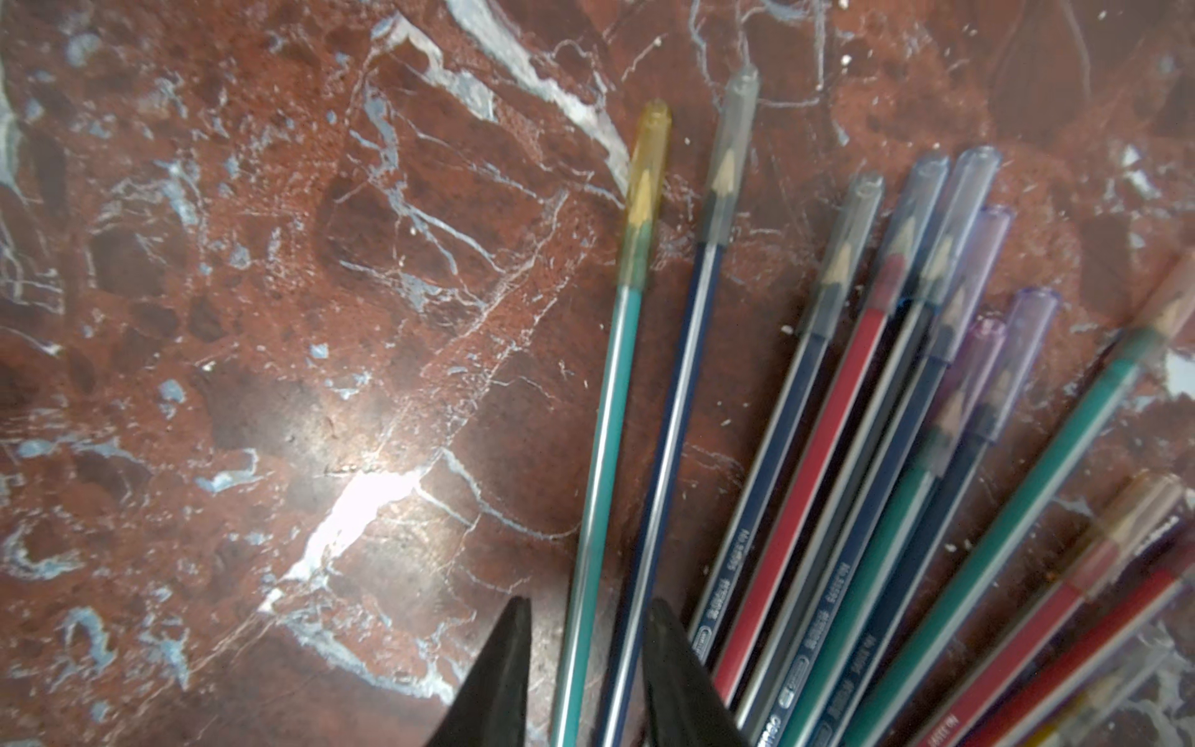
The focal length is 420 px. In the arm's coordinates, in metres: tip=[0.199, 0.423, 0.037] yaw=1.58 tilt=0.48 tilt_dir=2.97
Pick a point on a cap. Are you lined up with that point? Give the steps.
Cap: at (732, 138)
Spot straight below the gripper: (580, 572)
Offset right in the picture ≈ 0.042 m
Offset up in the picture ≈ 0.115 m
Picture right, in the arm's axes = (cos(yaw), sin(yaw)) = (cos(1.58), sin(1.58)) = (-0.009, 1.000)
Picture up, in the arm's axes = (-sin(yaw), cos(yaw)) = (-1.000, -0.009)
Move = offset right * picture right + offset up * picture up = 0.042 * (-0.009, 1.000) + 0.115 * (-1.000, -0.009) = (-0.115, 0.041) m
Target = tip + move = (0.199, 0.423) + (-0.115, 0.041) = (0.084, 0.464) m
Length of the move = sqrt((-0.115)^2 + 0.041^2) = 0.122 m
Lined up (within 0.02 m)? 0.122 >= 0.02, so no
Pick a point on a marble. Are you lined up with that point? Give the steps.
Marble: at (313, 195)
Spot straight below the gripper: (580, 572)
Offset right in the picture ≈ -0.071 m
Offset up in the picture ≈ 0.095 m
Picture right, in the arm's axes = (cos(yaw), sin(yaw)) = (cos(1.58), sin(1.58)) = (-0.009, 1.000)
Picture up, in the arm's axes = (-sin(yaw), cos(yaw)) = (-1.000, -0.009)
Move = offset right * picture right + offset up * picture up = -0.071 * (-0.009, 1.000) + 0.095 * (-1.000, -0.009) = (-0.094, -0.072) m
Target = tip + move = (0.199, 0.423) + (-0.094, -0.072) = (0.105, 0.351) m
Length of the move = sqrt((-0.094)^2 + (-0.072)^2) = 0.118 m
Lined up (within 0.02 m)? 0.118 >= 0.02, so no
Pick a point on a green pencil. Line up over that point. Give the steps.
Green pencil: at (923, 649)
Spot straight below the gripper: (580, 572)
Offset right in the picture ≈ 0.105 m
Offset up in the picture ≈ -0.025 m
Picture right, in the arm's axes = (cos(yaw), sin(yaw)) = (cos(1.58), sin(1.58)) = (-0.009, 1.000)
Picture up, in the arm's axes = (-sin(yaw), cos(yaw)) = (-1.000, -0.009)
Move = offset right * picture right + offset up * picture up = 0.105 * (-0.009, 1.000) + (-0.025) * (-1.000, -0.009) = (0.024, 0.105) m
Target = tip + move = (0.199, 0.423) + (0.024, 0.105) = (0.223, 0.528) m
Length of the move = sqrt(0.024^2 + 0.105^2) = 0.108 m
Lined up before moving (within 0.02 m)? 0.108 >= 0.02, so no
